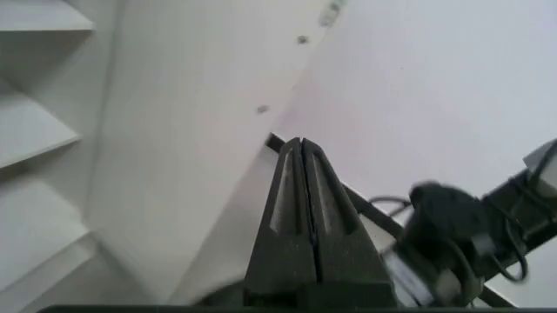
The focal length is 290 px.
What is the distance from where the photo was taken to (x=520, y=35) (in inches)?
24.40

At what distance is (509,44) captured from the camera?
630 millimetres

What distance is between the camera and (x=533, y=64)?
2.078 ft

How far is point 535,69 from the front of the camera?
63.6 cm
